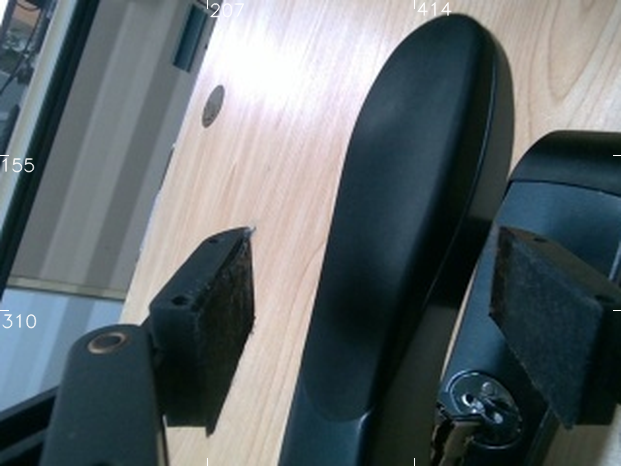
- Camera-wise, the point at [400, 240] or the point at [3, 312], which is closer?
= point at [400, 240]
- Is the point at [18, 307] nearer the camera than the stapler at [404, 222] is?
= No.
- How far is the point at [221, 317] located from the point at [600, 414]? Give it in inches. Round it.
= 3
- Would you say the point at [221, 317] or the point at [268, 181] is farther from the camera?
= point at [268, 181]
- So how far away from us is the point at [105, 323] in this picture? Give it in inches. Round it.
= 56
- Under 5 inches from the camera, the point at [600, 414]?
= Yes.
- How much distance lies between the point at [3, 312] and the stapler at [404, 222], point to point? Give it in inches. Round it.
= 58
